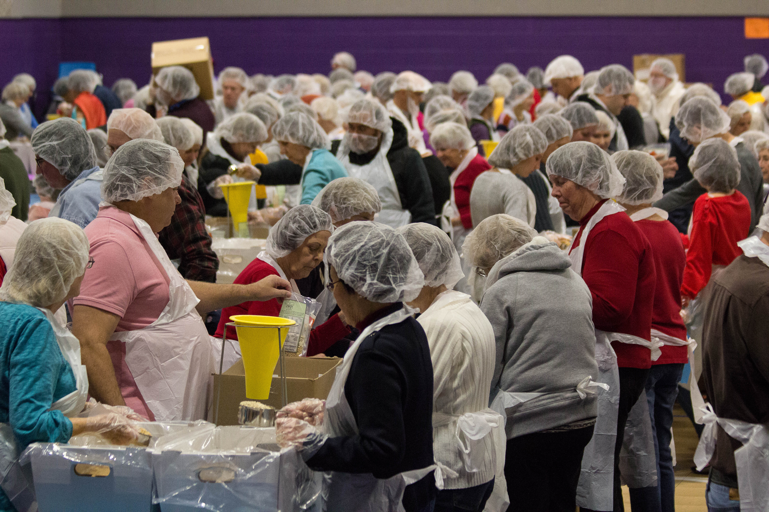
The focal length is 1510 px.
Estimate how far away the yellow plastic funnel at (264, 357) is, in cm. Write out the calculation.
Edges: (261, 315), (261, 399)
Real size ≈ 24.4 cm
Apparent size = 399 − 315 = 84 px
Depth = focal length × real size ÷ apparent size = 1510 × 24.4 ÷ 84 = 438.6 cm
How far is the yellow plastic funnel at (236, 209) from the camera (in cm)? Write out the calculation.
Edges: (238, 182), (244, 237)
Real size ≈ 33.0 cm
Apparent size = √((244 − 238)² + (237 − 182)²) = 55 px
Depth = focal length × real size ÷ apparent size = 1510 × 33.0 ÷ 55 = 906.0 cm
